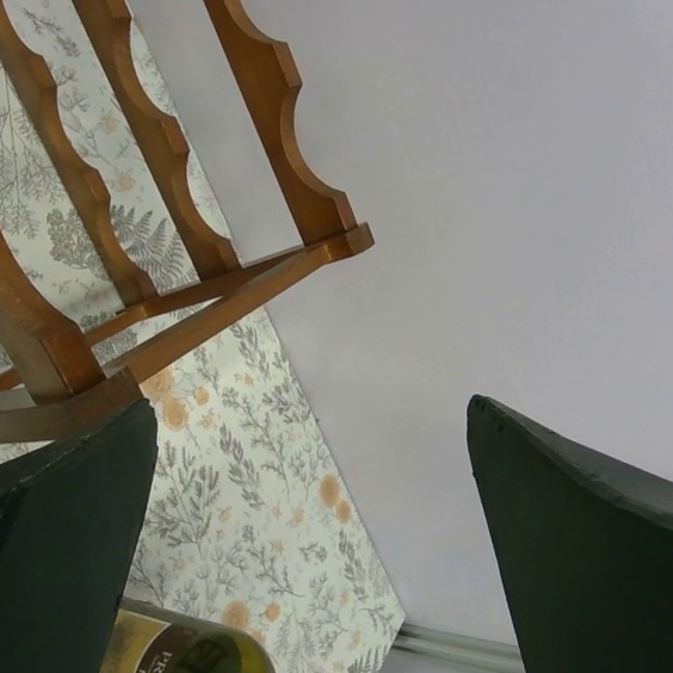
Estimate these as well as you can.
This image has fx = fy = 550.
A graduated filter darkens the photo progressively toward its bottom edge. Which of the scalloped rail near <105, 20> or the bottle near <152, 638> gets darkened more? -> The bottle
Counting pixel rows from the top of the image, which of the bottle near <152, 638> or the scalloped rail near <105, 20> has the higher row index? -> The bottle
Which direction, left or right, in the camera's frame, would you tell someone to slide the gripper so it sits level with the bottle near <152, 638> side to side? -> Left
